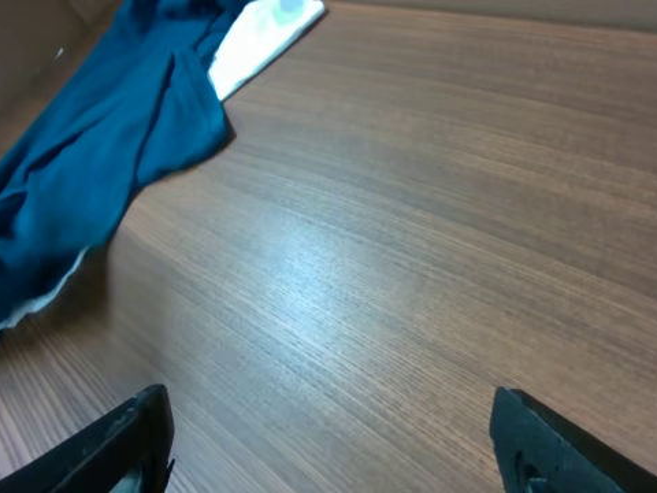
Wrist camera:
**From this vantage point, how far off is the spot at pixel (605, 327)?
A) 59.7 cm
B) 27.9 cm
C) 13.1 cm
D) 127.7 cm**
B) 27.9 cm

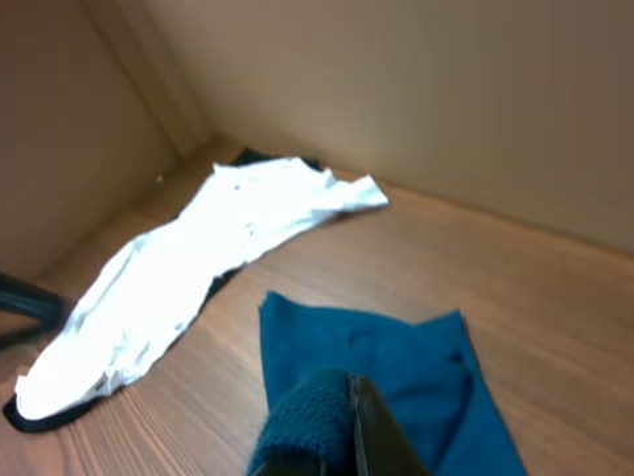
**From this vantage point, how far off is the spot at pixel (326, 177)?
A) 35.6 cm
B) 78.3 cm**
B) 78.3 cm

